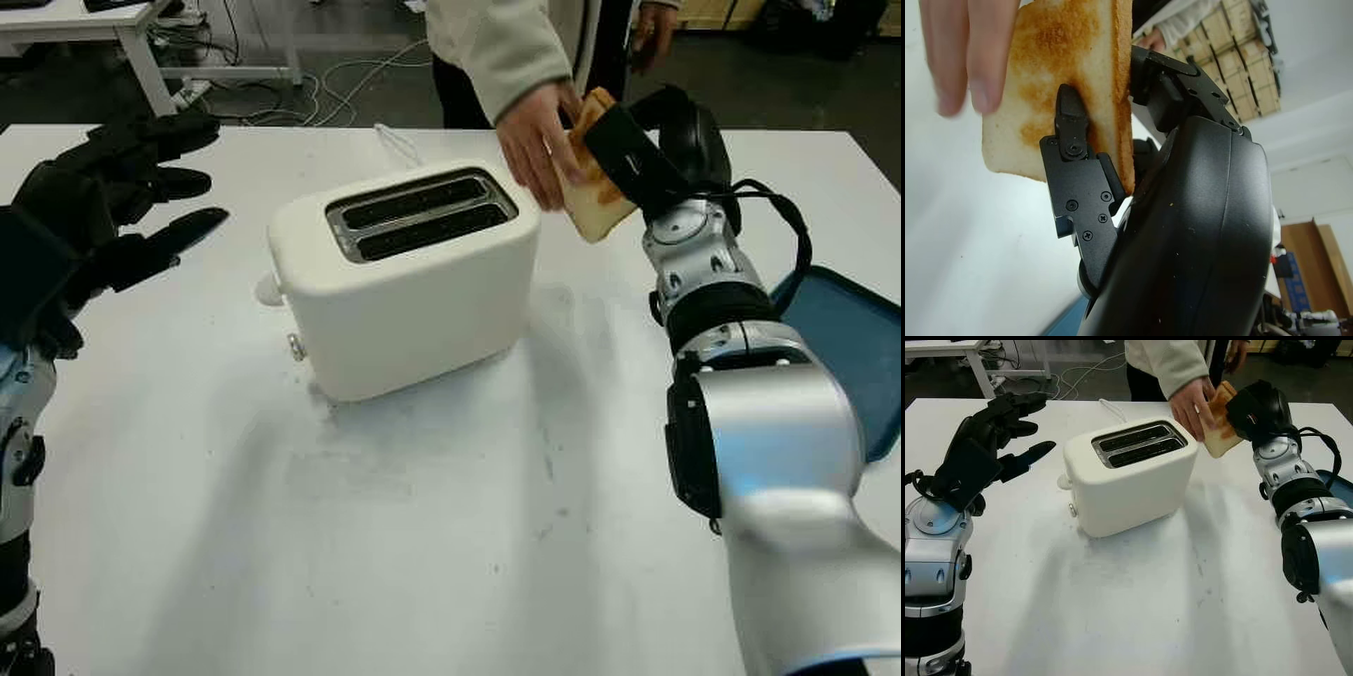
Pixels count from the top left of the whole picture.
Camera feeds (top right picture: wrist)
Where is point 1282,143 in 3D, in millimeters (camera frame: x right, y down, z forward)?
(2352, -298, 3054)

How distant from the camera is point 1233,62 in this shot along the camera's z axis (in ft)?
8.054

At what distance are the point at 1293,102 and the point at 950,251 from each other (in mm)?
3581

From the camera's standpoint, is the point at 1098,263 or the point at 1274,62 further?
the point at 1274,62

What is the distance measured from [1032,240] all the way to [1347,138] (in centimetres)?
417.8

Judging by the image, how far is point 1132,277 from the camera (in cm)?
5.4

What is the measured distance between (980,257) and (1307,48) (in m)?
3.446

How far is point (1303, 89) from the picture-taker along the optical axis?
8.544 ft

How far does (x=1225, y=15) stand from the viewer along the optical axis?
87.75 inches

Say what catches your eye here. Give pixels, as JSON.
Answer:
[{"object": "toast", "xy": [1056, 84]}]

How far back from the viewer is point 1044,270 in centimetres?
23.2

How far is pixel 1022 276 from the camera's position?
0.696 feet

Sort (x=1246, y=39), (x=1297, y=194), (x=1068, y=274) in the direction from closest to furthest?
(x=1068, y=274) < (x=1246, y=39) < (x=1297, y=194)

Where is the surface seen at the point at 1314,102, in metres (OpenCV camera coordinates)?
(2.466, -0.799, 2.644)

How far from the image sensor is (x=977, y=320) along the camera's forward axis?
0.561 feet

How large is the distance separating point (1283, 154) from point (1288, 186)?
0.499m

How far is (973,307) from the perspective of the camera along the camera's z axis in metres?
0.172

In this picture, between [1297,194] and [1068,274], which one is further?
[1297,194]
